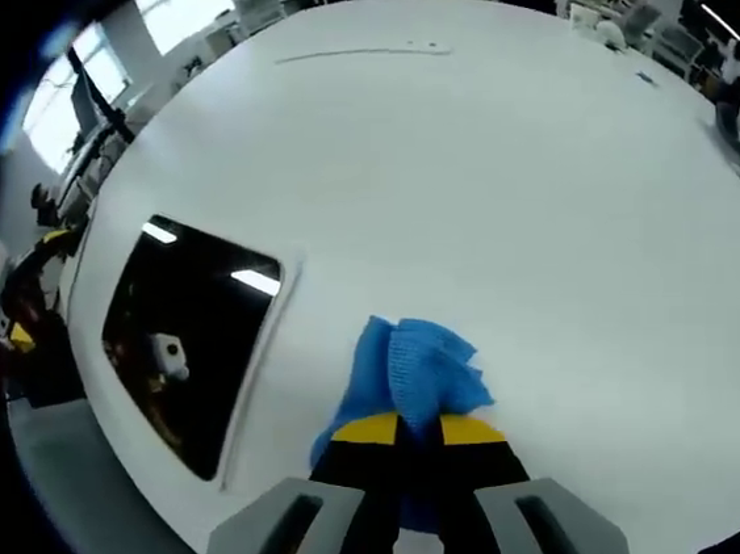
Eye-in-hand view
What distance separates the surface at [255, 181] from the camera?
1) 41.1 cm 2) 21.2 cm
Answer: 2
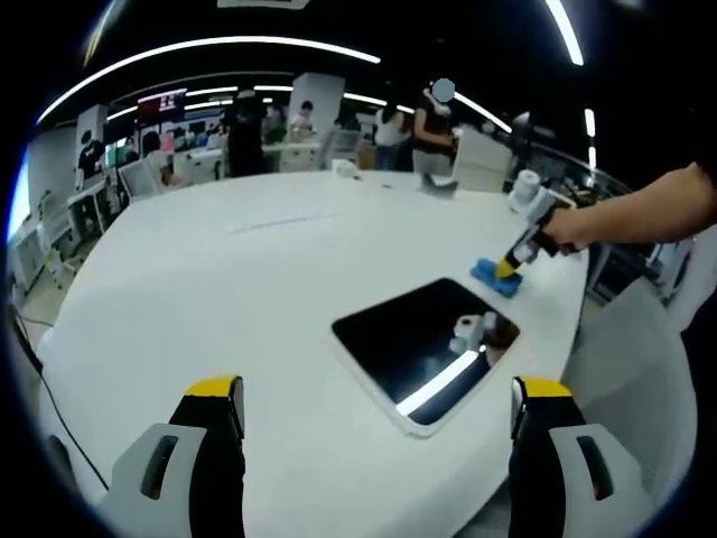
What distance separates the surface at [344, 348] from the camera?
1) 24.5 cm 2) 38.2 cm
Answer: 1
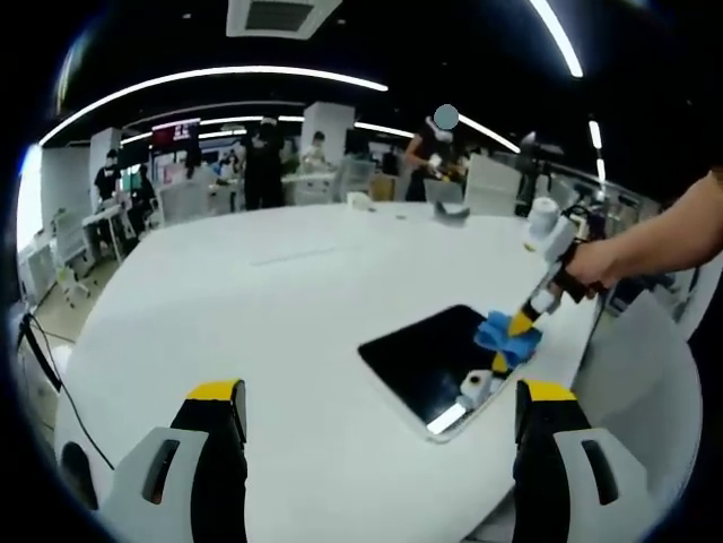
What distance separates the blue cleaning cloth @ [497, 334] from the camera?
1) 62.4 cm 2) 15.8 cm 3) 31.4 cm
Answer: 3
